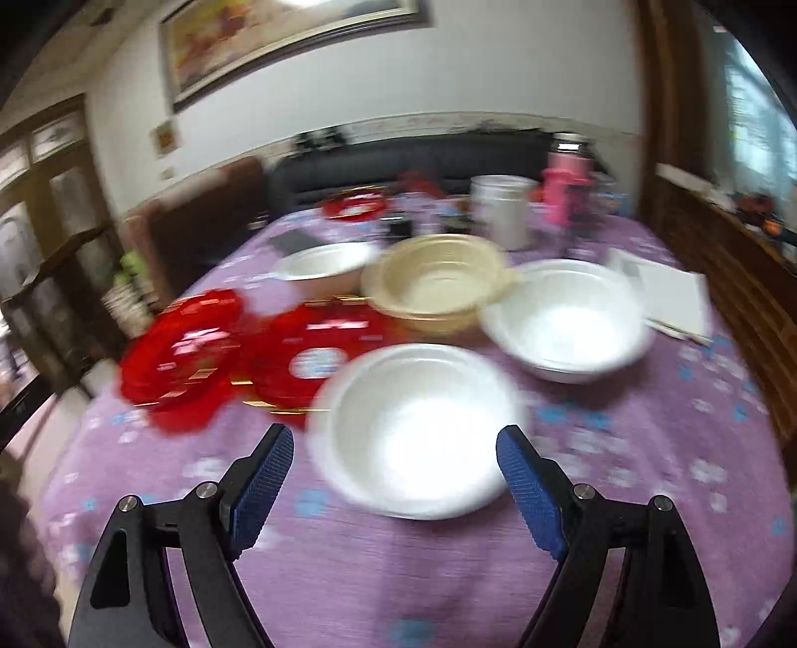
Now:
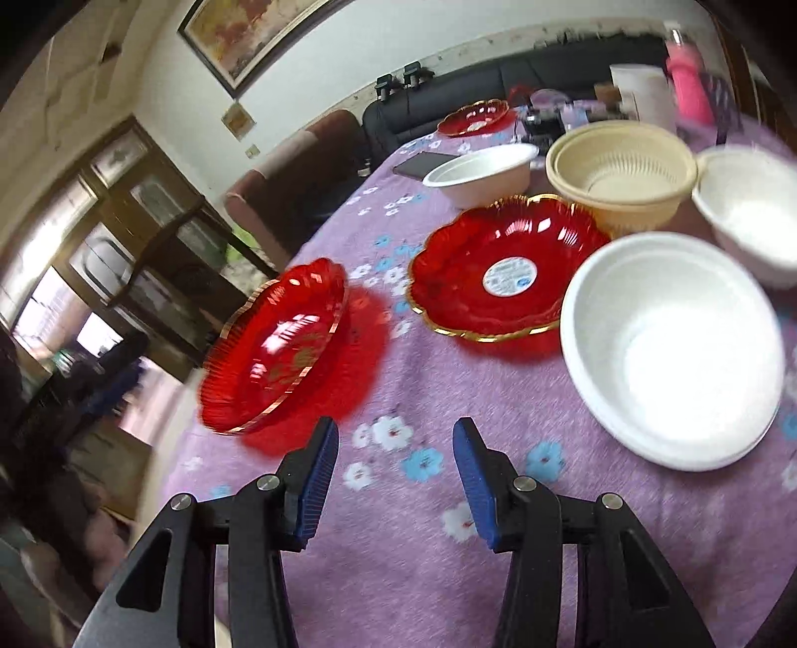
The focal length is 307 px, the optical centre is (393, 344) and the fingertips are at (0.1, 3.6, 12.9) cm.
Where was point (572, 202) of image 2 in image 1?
[378, 309]
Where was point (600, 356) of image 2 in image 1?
[355, 433]
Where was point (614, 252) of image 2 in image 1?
[389, 356]
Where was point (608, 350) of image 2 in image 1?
[367, 430]
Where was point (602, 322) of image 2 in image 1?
[367, 409]
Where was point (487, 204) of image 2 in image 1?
[317, 301]
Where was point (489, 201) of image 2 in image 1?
[320, 297]
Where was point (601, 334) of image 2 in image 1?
[361, 417]
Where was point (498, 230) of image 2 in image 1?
[320, 324]
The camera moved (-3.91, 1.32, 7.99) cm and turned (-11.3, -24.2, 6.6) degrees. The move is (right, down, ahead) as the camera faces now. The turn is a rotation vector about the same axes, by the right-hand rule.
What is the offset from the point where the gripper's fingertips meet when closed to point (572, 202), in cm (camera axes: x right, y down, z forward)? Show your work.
Same point in image 1: (378, 309)
Lens distortion: too large to triangulate
Depth ≈ 19.0 cm
Right of the camera ≈ 13.9 cm
Down from the camera ≈ -11.1 cm
From the fingertips = (right, down, depth) − fingertips = (13.9, -11.1, 19.0) − (0.1, 3.6, 12.9) = (13.8, -14.7, 6.1) cm
Between the fingers? no
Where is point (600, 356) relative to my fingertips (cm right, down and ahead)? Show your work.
Same point in image 1: (355, 433)
Lens distortion: too large to triangulate
Depth ≈ 12.8 cm
Right of the camera ≈ 10.4 cm
Down from the camera ≈ 0.6 cm
From the fingertips = (right, down, depth) − fingertips = (10.4, 0.6, 12.8) − (0.1, 3.6, 12.9) = (10.3, -3.0, -0.1) cm
Between the fingers? no
